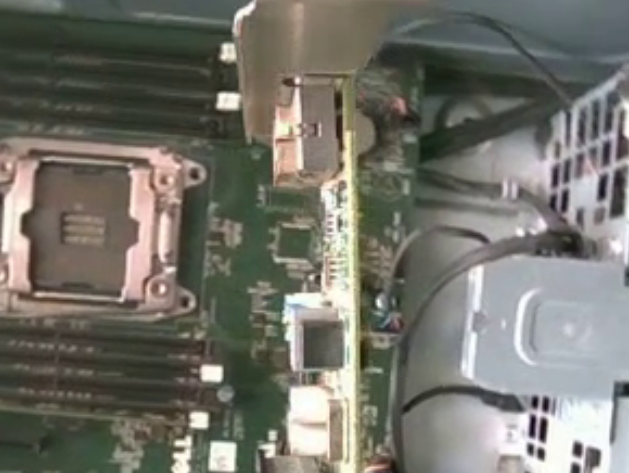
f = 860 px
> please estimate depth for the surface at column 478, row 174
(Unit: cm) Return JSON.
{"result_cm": 40.8}
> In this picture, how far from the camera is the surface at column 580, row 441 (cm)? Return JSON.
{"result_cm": 33.0}
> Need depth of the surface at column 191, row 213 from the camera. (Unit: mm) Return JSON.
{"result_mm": 377}
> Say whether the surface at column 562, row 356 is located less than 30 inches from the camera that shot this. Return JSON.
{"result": true}
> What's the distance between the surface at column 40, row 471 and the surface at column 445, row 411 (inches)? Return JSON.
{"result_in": 7.2}
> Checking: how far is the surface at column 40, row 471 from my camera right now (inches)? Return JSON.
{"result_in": 14.1}
